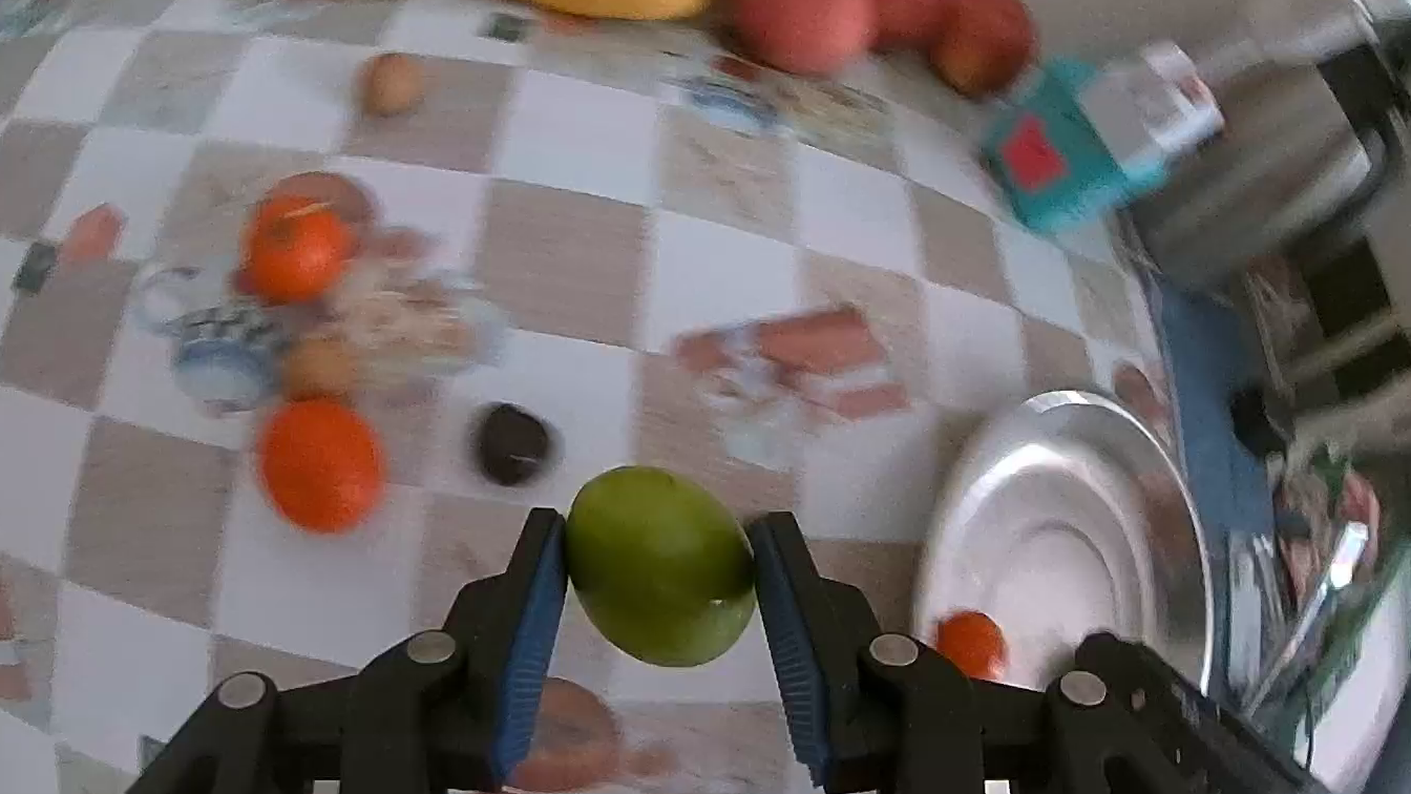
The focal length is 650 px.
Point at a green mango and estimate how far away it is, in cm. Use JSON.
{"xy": [659, 565], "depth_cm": 10.9}
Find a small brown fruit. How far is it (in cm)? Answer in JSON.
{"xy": [388, 83], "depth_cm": 22.5}
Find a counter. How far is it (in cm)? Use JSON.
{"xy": [560, 248], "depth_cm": 24.2}
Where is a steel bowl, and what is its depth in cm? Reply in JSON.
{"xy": [1064, 489], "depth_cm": 27.3}
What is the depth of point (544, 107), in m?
0.26
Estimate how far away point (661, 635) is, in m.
0.11
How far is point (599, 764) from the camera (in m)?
0.18
